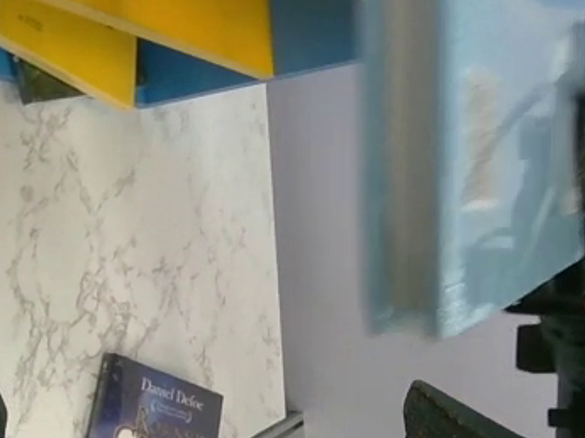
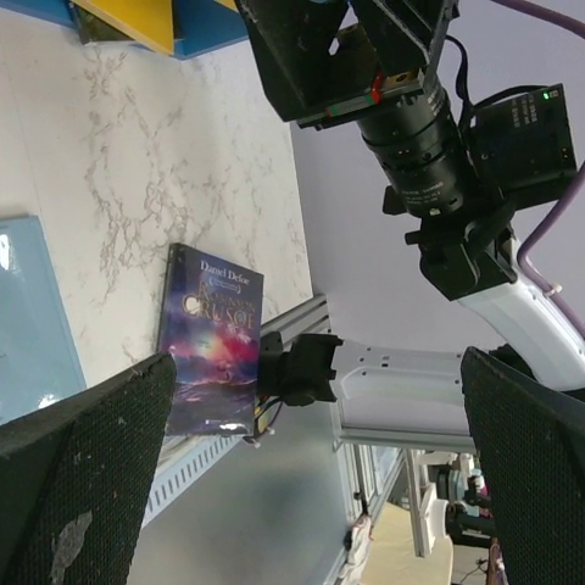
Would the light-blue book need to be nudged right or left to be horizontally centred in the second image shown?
right
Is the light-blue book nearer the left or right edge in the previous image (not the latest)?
right
